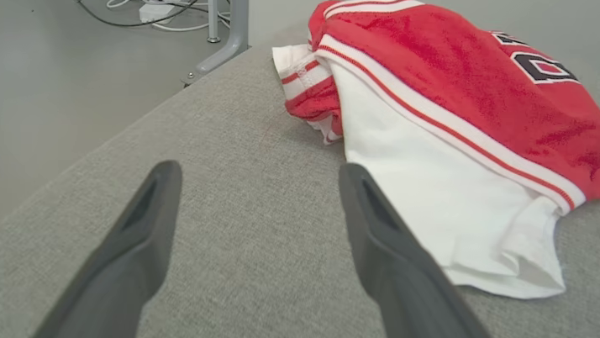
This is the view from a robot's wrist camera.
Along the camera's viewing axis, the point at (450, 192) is 0.22 m out.
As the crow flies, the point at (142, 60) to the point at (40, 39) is 0.36 m.
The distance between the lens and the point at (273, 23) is 0.93 m.
